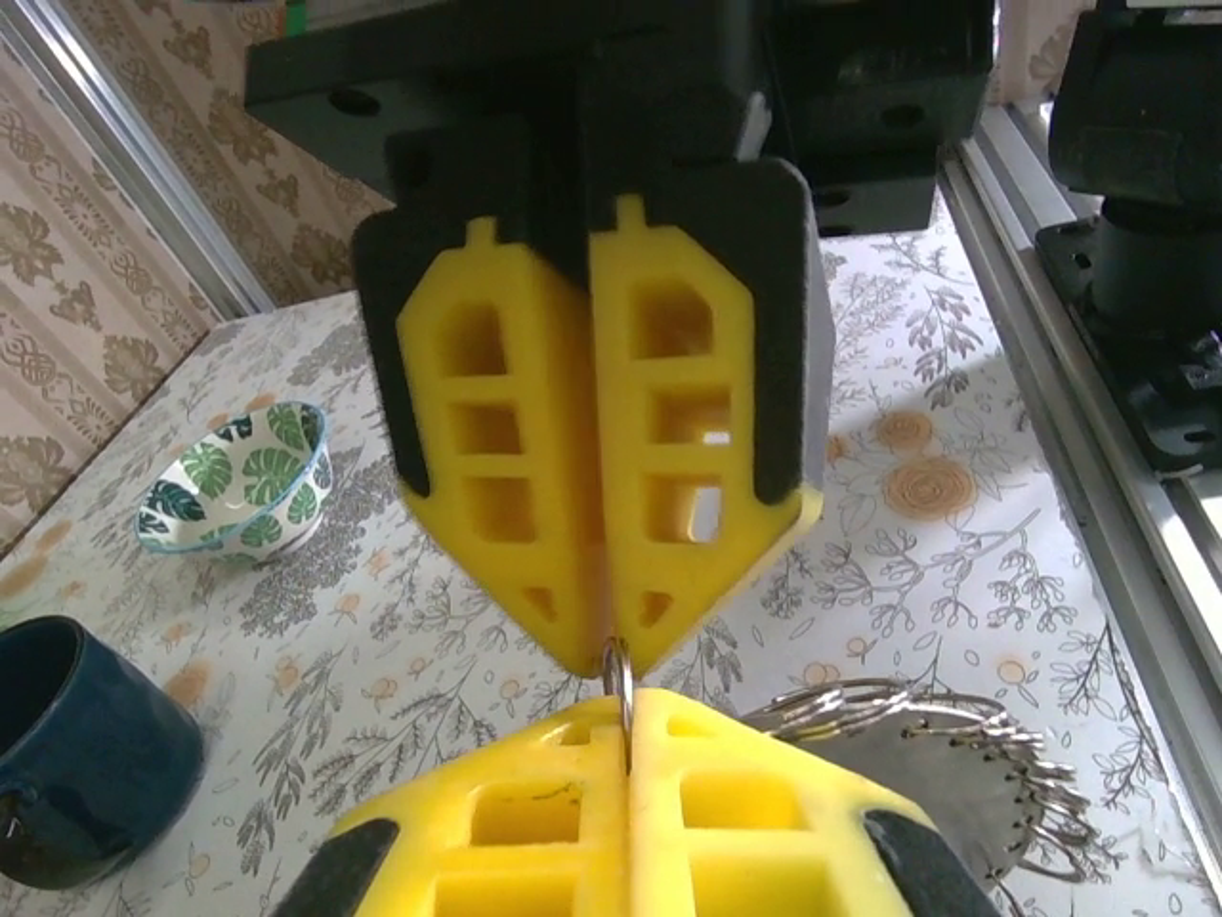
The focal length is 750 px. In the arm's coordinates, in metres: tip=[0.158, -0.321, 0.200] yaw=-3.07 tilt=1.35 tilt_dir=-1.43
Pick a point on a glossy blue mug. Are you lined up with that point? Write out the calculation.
Glossy blue mug: pixel (100, 749)
Going straight down, the gripper lands: below the image
Offset right in the image ≈ -0.266 m
Offset up in the image ≈ 0.108 m
Image right, in the arm's axes = (cos(yaw), sin(yaw)) = (cos(-3.07), sin(-3.07)) = (-0.997, -0.072)
Image up, in the arm's axes = (-sin(yaw), cos(yaw)) = (0.072, -0.997)
Move = offset right × image right + offset up × image up = -0.266 × (-0.997, -0.072) + 0.108 × (0.072, -0.997) = (0.273, -0.089) m
Target = tip + move = (0.158, -0.321) + (0.273, -0.089) = (0.431, -0.410) m
Distance to move = √(0.273² + (-0.089)²) = 0.287 m
Lined up (within 0.02 m)? 0.287 ≥ 0.02, so no
